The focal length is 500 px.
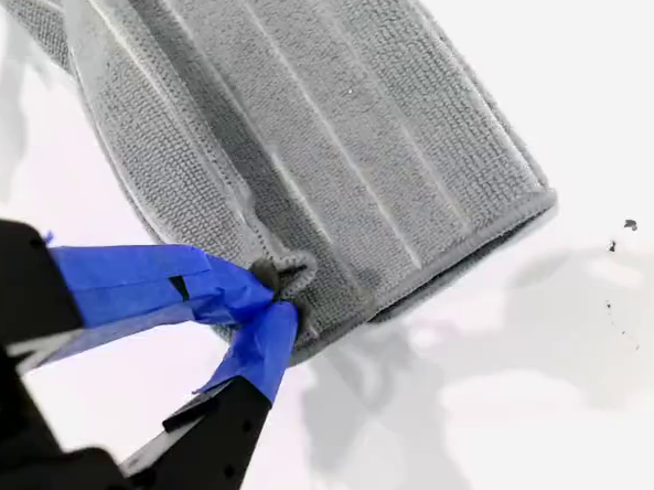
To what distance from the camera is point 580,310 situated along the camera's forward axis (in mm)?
169

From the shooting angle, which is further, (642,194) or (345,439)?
(345,439)

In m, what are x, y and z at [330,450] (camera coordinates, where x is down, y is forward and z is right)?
(0.093, 0.225, 0.002)

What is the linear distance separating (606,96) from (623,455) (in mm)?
120

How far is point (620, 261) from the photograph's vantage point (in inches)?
6.34

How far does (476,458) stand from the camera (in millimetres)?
195

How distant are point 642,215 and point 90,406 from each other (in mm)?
280

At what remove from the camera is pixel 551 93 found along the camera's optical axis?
0.161 metres

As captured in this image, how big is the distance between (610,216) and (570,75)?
46 mm

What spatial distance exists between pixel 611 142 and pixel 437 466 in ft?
0.452

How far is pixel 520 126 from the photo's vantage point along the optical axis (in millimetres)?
165

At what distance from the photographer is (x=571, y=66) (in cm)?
15.7

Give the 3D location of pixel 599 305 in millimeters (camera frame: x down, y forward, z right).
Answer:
(20, 166, 91)

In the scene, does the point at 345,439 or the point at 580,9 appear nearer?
the point at 580,9

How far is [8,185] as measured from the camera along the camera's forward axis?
0.317 meters

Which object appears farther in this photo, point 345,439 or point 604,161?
point 345,439

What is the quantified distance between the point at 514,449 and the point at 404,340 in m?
0.057

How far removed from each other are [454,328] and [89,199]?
21.2 centimetres

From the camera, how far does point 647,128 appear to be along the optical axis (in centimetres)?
15.1

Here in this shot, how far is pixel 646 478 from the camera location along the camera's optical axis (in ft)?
0.552

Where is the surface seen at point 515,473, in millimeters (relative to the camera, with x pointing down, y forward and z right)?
(87, 189, 72)
